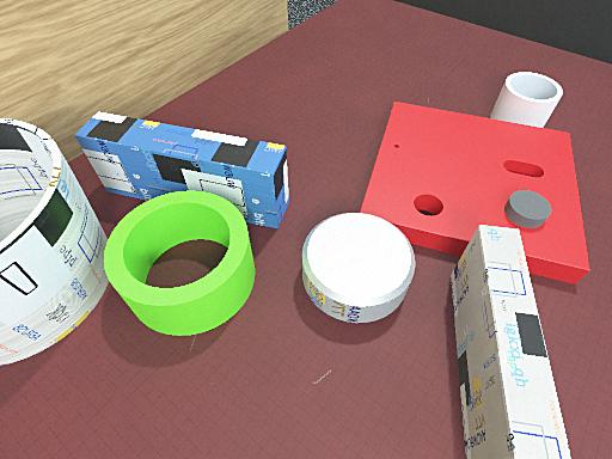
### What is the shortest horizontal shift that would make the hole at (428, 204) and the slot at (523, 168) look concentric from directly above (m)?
0.11 m

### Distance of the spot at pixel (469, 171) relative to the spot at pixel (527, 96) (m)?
0.16 m

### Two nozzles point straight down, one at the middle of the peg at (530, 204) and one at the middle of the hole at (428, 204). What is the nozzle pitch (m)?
0.08 m

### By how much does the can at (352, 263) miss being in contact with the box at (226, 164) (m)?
0.04 m

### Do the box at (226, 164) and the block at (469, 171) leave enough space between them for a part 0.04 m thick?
yes

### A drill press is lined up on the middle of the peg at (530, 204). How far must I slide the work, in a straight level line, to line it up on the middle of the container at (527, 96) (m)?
0.16 m

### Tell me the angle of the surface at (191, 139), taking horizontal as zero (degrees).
0°

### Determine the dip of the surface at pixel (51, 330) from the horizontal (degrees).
85°

